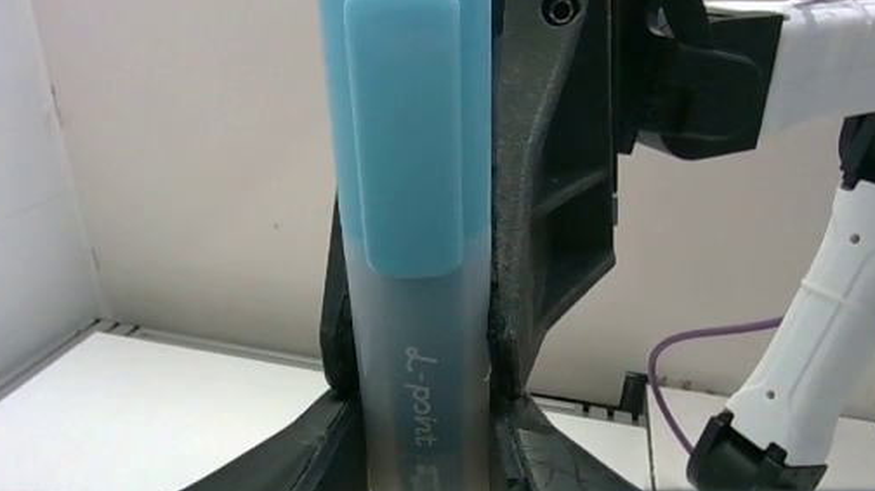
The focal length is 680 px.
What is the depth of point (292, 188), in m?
0.806
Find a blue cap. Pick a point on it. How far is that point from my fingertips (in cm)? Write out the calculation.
Where the fingertips would meet: pixel (427, 385), depth ≈ 14.9 cm
Blue cap: pixel (405, 6), depth ≈ 8.5 cm
Forward = object depth − fingertip depth = 8.5 − 14.9 = -6.4 cm
Right of the fingertips ≈ 0.0 cm
Down from the fingertips ≈ -5.5 cm
Total distance = √(forward² + right² + down²) = √((-6.4)² + 0.0² + (-5.5)²) = 8.4 cm
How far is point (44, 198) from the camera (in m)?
0.814
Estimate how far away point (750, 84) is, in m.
0.263
